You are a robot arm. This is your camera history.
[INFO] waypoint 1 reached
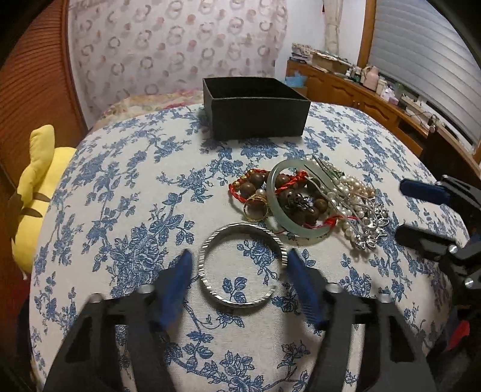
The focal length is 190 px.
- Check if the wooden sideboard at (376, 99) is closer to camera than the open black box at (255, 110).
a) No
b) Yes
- a)
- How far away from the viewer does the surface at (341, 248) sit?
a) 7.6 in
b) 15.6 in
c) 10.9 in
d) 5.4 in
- d)
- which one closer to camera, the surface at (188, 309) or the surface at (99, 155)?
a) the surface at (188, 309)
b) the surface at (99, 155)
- a)
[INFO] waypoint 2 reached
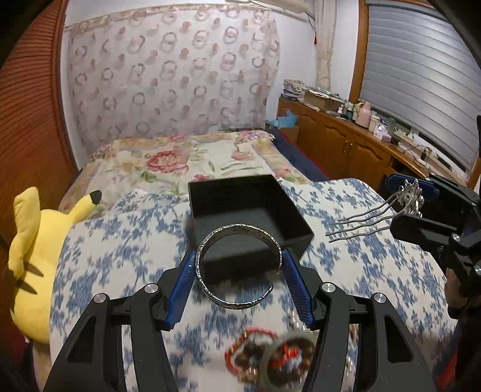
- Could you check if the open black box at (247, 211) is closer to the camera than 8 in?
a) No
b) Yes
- a)
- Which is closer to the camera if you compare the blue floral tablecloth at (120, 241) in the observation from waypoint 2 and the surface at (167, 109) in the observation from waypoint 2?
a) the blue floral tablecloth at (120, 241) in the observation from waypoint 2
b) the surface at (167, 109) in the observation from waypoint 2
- a)
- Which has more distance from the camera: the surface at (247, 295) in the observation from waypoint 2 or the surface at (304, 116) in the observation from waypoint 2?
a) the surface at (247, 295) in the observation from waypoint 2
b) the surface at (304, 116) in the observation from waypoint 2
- b)
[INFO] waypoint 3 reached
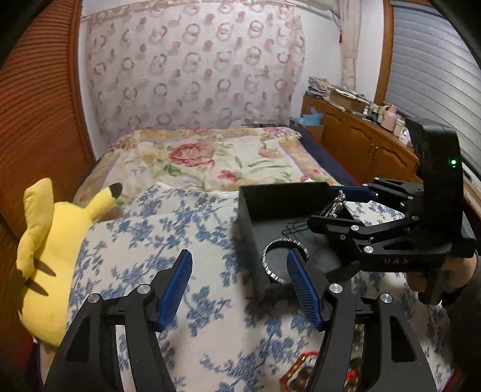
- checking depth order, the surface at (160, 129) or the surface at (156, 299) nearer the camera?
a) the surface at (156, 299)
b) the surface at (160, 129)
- a)
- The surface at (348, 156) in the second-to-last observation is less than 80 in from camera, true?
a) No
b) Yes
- b)
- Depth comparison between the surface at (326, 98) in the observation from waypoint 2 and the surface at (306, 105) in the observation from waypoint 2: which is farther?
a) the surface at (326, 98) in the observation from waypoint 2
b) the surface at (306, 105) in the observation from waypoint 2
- b)
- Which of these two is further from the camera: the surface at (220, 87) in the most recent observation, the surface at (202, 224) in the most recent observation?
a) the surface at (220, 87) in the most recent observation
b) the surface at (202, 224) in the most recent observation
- a)
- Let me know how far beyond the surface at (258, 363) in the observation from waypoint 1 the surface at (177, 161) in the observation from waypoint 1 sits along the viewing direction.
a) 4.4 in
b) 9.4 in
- a)
